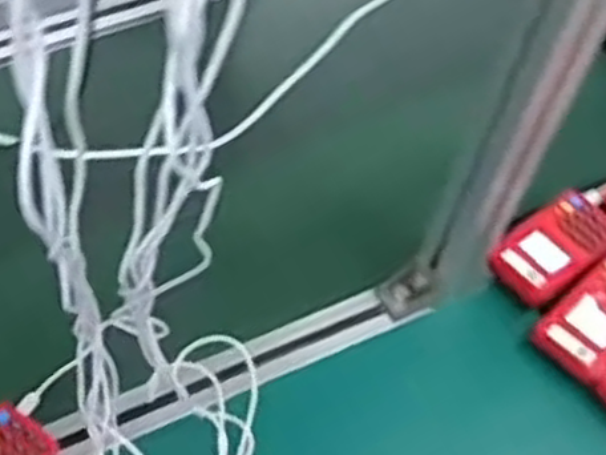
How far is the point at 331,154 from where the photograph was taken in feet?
2.898

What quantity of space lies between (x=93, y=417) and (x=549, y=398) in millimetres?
396

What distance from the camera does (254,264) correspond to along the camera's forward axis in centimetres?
91.6

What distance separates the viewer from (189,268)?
54.0 cm

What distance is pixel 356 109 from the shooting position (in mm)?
864

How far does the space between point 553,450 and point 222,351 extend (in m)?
0.301

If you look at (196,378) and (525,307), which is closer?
(196,378)

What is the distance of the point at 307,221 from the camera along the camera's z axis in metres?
0.908

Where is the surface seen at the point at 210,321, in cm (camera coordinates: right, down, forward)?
(-9.0, 9.0, 91.4)

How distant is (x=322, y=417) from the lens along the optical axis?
91.4cm

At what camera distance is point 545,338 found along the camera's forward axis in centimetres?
83.5

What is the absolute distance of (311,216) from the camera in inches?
35.70

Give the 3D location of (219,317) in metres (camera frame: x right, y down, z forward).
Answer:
(-0.081, 0.087, 0.915)

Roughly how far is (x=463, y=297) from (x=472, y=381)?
7.4cm

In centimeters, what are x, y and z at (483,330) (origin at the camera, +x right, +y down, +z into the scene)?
(15.6, 9.0, 86.5)

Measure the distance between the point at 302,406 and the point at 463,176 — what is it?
29.4 centimetres

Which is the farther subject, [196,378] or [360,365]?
[360,365]

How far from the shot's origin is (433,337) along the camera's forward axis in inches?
34.83

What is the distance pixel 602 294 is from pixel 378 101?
0.251m

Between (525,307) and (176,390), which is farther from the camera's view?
(525,307)

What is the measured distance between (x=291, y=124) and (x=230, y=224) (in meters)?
0.113
